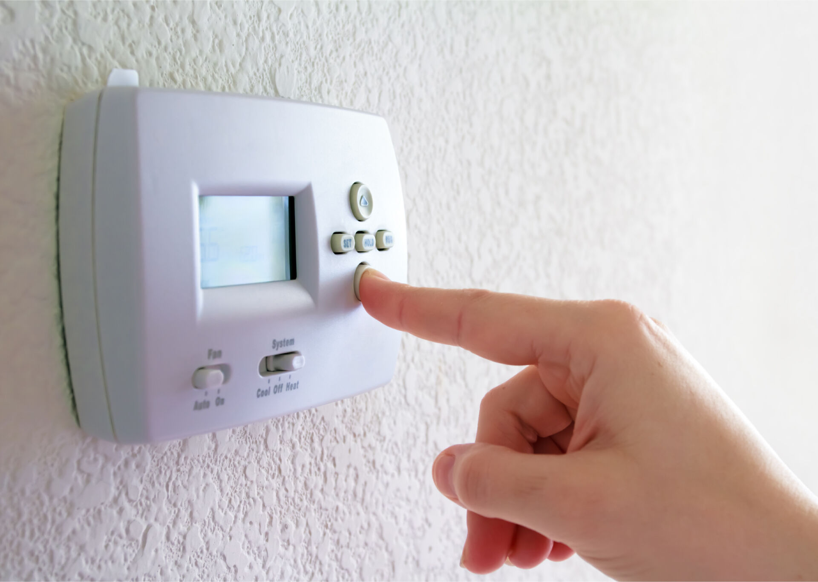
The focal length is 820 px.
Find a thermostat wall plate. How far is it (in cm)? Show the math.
Position in the image: (219, 258)
Edge pixels: (82, 425), (344, 111)
Apparent size = √((344 − 82)² + (425 − 111)²) = 409 px
True size ≈ 12.1 cm
Distance = focal length × true size / apparent size = 820 × 12.1 / 409 = 24.3 cm
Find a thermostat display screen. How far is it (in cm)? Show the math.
Position in the image: (246, 239)
Edge pixels: (200, 246), (295, 233)
Apparent size = √((295 − 200)² + (246 − 233)²) = 96 px
True size ≈ 2.9 cm
Distance = focal length × true size / apparent size = 820 × 2.9 / 96 = 24.8 cm
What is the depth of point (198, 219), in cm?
23.7
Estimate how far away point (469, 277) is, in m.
0.35
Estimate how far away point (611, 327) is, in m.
0.24
